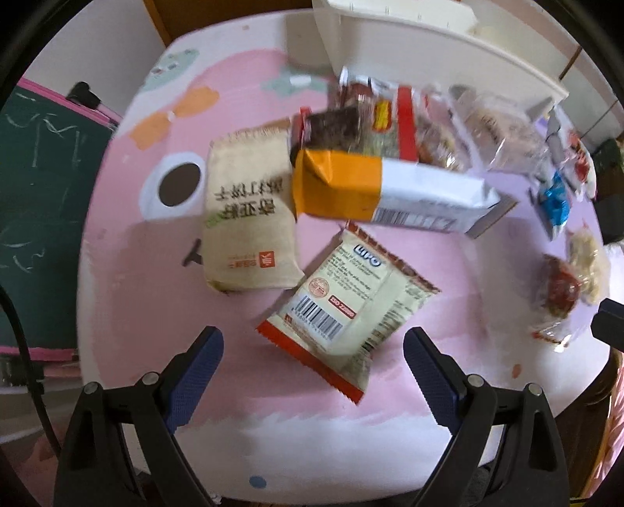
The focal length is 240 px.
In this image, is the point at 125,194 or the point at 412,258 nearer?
the point at 412,258

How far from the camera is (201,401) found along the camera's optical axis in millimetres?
130

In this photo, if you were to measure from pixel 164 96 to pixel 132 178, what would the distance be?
12.5 cm

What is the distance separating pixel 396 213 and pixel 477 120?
126 millimetres

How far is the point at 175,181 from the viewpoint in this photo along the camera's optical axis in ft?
0.541

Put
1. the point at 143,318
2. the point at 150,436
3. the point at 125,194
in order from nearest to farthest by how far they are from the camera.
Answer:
1. the point at 150,436
2. the point at 143,318
3. the point at 125,194

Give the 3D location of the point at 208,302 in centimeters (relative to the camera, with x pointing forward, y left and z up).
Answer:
(14.4, 6.6, -2.4)

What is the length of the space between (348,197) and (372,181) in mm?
15

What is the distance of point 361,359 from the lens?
119mm

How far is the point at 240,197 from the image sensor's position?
144 mm

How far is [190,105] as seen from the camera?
0.186 metres

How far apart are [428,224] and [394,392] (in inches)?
4.17

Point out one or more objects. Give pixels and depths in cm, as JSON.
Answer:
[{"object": "beige cloth-look packet", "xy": [250, 211], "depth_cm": 14.1}]

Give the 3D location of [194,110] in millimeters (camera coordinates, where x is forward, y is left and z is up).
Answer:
(183, 116, 153)

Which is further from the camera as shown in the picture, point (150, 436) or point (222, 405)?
point (222, 405)

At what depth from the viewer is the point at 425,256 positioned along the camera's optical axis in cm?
14.5

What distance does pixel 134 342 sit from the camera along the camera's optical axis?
139 mm

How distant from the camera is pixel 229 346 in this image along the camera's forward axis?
0.451 feet
